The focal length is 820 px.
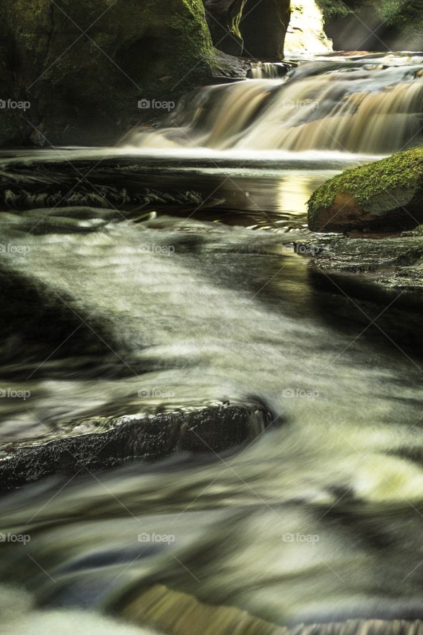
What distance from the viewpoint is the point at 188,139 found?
1378 centimetres

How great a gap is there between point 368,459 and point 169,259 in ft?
11.7

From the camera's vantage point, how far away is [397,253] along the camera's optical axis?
6.14 metres

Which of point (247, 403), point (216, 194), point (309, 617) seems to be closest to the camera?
point (309, 617)

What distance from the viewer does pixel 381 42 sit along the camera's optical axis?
23931 mm

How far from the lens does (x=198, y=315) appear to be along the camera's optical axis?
532cm

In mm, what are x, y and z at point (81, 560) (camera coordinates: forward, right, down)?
(2718, -431, 805)

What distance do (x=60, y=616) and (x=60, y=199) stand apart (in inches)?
266

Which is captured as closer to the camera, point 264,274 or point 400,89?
point 264,274

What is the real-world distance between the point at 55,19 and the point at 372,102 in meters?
5.17

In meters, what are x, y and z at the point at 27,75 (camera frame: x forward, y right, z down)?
(13.59, -2.95, -3.89)

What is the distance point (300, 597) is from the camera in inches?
96.6

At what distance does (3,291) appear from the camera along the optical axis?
5574mm

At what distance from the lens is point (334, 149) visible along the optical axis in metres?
12.4

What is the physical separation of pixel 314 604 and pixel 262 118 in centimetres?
1178

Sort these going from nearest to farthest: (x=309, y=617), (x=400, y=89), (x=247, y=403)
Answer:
(x=309, y=617)
(x=247, y=403)
(x=400, y=89)

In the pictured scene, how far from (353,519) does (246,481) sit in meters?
0.50

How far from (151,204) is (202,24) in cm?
695

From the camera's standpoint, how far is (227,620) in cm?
236

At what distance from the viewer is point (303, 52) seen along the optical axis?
2277cm

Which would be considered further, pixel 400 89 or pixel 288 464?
pixel 400 89

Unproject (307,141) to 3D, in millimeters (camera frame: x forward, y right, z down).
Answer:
(12599, 1458, -2676)
